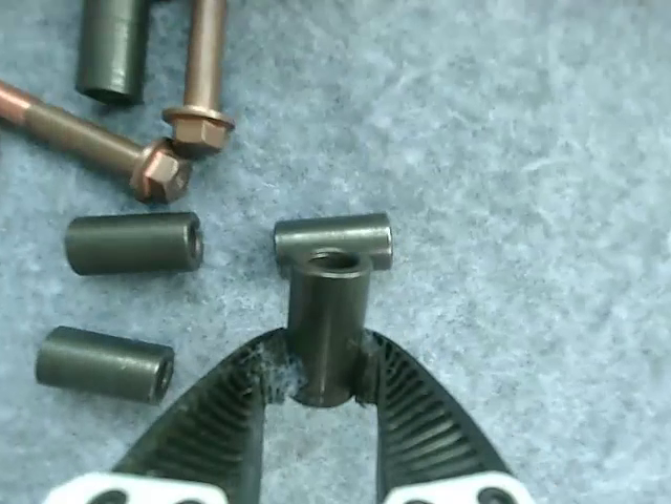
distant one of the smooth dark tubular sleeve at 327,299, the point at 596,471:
the point at 596,471
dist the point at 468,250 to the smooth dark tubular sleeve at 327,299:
67 mm
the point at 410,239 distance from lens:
153 mm
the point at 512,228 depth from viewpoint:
154 mm
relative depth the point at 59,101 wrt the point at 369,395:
35 mm
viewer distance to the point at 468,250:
154 mm
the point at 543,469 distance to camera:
160 mm
